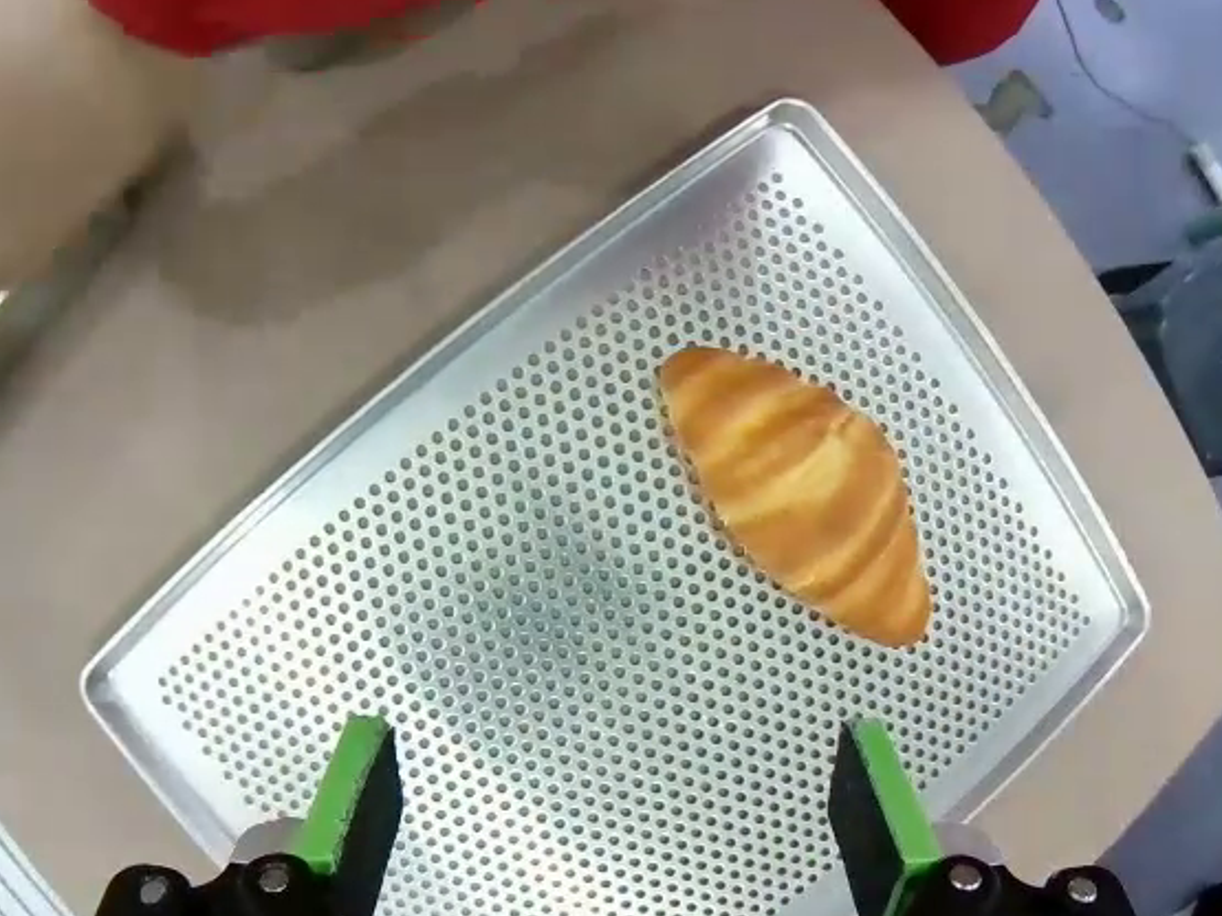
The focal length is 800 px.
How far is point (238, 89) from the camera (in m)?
0.292
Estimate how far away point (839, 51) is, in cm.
30.6
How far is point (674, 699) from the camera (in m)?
0.315
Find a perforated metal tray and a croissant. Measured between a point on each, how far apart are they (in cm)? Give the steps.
Perforated metal tray: at (492, 564), depth ≈ 30.8 cm
Croissant: at (800, 481), depth ≈ 26.7 cm
Difference across the image ≈ 11.6 cm
Depth difference = 30.8 − 26.7 = 4.1 cm
Straight-line distance = √(difference across the image² + depth difference²) = √(11.6² + 4.1²) = 12.3 cm
